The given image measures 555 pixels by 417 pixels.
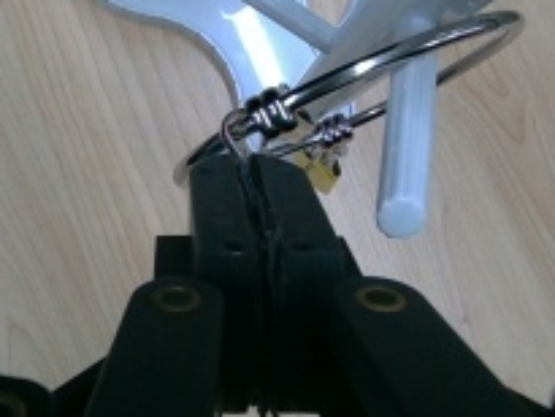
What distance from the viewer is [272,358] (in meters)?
0.086

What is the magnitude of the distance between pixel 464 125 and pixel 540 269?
0.267ft

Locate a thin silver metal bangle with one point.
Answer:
[374, 71]

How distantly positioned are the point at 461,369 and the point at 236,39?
25.2 centimetres

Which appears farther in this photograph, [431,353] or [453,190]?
[453,190]

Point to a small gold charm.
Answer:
(323, 169)

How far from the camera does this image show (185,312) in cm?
7.3

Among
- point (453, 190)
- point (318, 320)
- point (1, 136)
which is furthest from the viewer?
point (453, 190)

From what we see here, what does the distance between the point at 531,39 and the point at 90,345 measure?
276 millimetres

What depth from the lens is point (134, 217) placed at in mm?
295

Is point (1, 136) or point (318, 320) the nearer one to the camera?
point (318, 320)

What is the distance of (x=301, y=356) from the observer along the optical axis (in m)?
0.086

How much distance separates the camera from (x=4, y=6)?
28.5 centimetres

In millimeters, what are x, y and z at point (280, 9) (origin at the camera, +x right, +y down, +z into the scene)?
(1, -52, 152)

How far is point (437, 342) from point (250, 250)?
28 millimetres

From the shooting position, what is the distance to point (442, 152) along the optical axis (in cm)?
31.4

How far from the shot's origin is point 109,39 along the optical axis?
292 millimetres

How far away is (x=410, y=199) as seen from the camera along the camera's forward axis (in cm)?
8.5

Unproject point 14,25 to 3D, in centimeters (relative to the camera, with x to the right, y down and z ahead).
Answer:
(-13.7, -9.5, 28.6)
